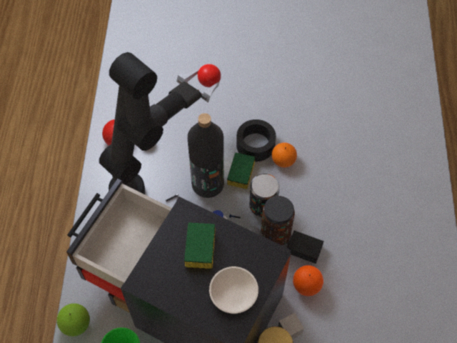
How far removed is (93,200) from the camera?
1.595 m

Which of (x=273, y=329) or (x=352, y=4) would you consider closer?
(x=273, y=329)

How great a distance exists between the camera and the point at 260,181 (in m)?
1.751

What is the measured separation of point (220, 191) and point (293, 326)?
419 mm

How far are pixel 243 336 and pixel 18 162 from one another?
5.093 feet

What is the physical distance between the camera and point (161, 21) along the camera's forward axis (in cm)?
215.9

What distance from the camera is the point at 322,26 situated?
214.9cm

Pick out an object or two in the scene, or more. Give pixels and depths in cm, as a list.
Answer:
- bowl [233,289]: 143.8 cm
- block [292,325]: 163.4 cm

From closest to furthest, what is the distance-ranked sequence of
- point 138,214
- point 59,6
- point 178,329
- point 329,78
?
point 178,329
point 138,214
point 329,78
point 59,6

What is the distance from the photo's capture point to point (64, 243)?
8.151ft

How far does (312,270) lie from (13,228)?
1.289 meters

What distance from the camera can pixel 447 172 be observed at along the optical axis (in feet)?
6.203

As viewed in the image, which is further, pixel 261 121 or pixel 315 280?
pixel 261 121

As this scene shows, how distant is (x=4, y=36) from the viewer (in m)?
2.962

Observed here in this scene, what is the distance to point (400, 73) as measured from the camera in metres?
2.058

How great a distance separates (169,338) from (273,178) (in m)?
0.472

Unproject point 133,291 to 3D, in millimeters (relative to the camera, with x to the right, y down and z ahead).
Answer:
(-196, 250, 1439)

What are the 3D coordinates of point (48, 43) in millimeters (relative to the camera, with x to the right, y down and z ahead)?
(-762, -541, 2942)
